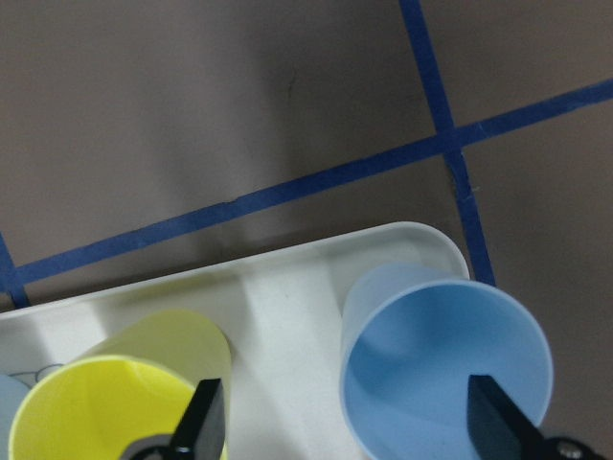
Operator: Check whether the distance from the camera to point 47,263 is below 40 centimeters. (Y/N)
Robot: Y.
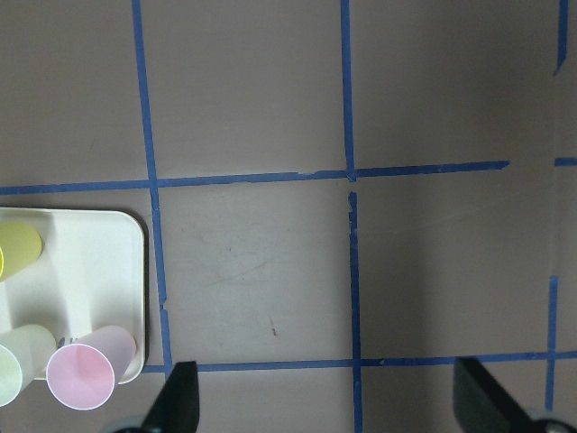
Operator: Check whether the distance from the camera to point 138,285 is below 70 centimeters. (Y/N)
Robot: Y.
